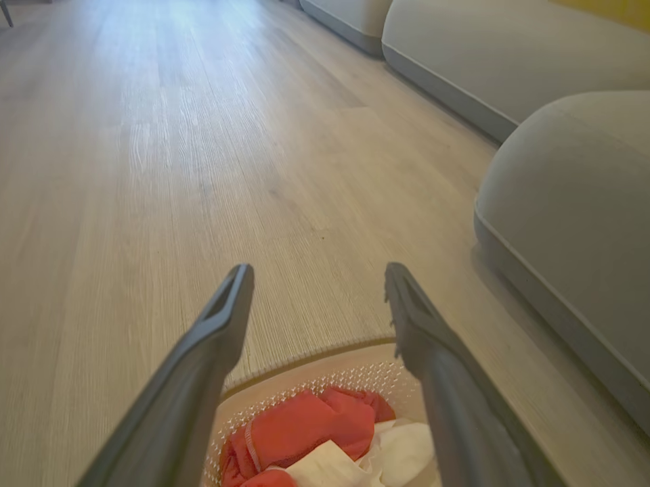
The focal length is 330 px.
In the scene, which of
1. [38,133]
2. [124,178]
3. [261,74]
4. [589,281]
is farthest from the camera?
[261,74]

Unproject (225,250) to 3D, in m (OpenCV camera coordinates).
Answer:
(-0.206, 0.014, 0.685)

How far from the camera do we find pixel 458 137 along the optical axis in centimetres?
112.7

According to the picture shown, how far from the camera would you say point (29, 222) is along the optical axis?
706mm

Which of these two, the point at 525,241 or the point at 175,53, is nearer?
the point at 525,241

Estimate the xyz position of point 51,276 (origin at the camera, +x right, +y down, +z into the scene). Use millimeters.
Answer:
(-511, 63, 612)

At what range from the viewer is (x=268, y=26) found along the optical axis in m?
2.06

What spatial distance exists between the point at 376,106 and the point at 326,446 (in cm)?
119.4

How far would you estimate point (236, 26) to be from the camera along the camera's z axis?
200.5 centimetres

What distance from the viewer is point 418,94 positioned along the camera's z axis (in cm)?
139.0

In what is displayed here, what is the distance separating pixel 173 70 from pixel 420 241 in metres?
1.31

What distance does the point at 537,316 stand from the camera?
0.61m

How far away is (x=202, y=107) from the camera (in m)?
1.15

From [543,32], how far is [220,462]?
120.5cm

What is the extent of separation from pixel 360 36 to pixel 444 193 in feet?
4.07

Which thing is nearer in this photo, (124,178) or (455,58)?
(124,178)

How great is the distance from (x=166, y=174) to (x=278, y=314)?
1.733 feet

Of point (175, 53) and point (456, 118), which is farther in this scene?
point (175, 53)

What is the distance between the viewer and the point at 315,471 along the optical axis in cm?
34.1

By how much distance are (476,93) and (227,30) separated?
157.9cm

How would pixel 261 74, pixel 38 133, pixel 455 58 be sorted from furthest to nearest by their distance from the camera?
1. pixel 261 74
2. pixel 455 58
3. pixel 38 133

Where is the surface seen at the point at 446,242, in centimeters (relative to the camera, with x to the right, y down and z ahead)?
(27.4, -0.3, 74.5)

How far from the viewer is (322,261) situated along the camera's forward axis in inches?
26.85
